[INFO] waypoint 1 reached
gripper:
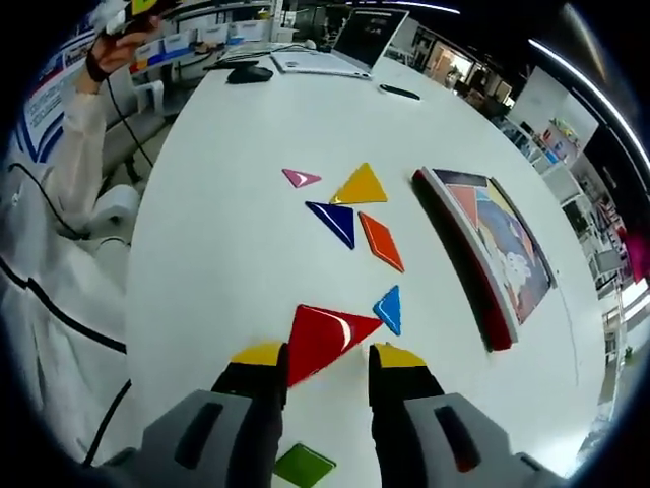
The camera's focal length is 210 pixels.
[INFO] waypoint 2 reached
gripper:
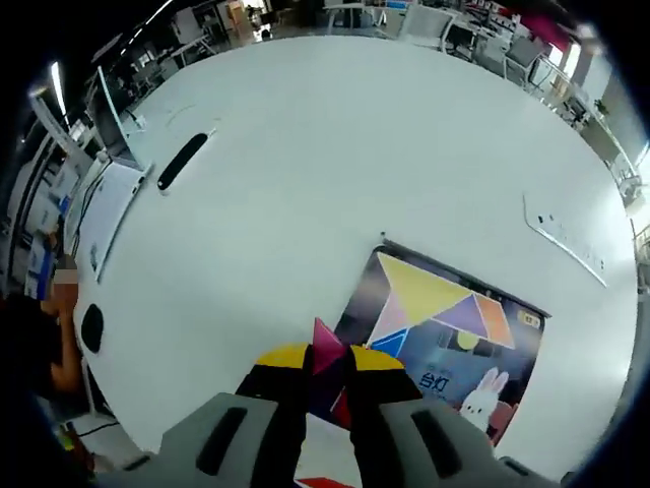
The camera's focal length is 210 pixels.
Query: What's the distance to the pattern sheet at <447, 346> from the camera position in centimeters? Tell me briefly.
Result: The camera is 13.2 cm from the pattern sheet at <447, 346>.
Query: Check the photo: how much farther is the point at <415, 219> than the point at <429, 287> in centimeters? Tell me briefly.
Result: Close to 4.2 cm.
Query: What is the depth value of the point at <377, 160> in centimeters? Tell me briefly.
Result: Roughly 22.4 cm.
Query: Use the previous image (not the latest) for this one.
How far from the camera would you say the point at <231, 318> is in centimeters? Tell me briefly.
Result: Looks like 12.2 cm.
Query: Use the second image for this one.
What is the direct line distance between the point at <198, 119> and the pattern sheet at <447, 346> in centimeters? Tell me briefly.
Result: About 52.7 cm apart.
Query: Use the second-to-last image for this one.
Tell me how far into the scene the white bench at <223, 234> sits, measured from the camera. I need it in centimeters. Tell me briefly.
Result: Close to 15.1 cm.
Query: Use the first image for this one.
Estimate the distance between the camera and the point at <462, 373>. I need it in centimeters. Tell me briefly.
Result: About 12.4 cm from the camera.
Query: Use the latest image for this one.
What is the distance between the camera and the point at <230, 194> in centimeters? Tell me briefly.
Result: 23.1 cm.
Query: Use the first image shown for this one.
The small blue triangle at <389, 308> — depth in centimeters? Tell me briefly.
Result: I'd say 14.3 cm.
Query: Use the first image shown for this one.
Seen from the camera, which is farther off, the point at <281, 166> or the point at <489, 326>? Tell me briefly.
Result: The point at <281, 166> is further.
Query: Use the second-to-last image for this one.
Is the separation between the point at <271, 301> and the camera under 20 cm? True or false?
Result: true
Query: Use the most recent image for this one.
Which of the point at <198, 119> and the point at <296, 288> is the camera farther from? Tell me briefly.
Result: The point at <198, 119> lies farther out.
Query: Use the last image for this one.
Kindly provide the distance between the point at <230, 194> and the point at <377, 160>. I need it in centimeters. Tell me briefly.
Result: About 17.6 cm.
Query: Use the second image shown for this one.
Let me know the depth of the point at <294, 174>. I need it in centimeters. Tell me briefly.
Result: That's 22.9 cm.
